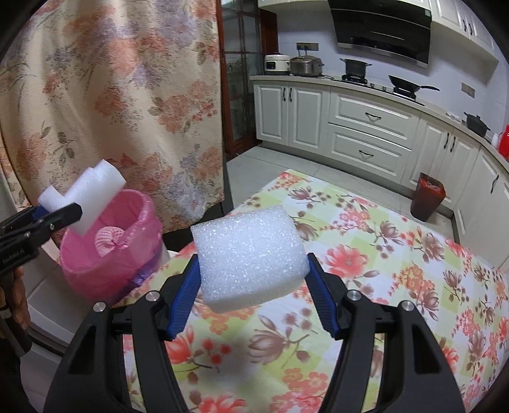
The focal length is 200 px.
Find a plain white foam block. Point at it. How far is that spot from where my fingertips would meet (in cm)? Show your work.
Where the fingertips would meet: pixel (255, 263), depth ≈ 12.9 cm
Plain white foam block: pixel (251, 255), depth ≈ 10.9 cm
Ahead = object depth − fingertip depth = 10.9 − 12.9 = -2.0 cm
Right of the fingertips ≈ -0.2 cm
Down from the fingertips ≈ -1.0 cm
Distance = √(ahead² + right² + down²) = √((-2.0)² + (-0.2)² + (-1.0)²) = 2.2 cm
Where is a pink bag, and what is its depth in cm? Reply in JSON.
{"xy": [107, 278], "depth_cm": 23.7}
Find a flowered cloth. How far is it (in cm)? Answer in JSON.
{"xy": [266, 357], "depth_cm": 19.7}
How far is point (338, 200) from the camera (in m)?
0.417
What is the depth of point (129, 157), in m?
0.392
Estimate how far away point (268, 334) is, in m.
0.223
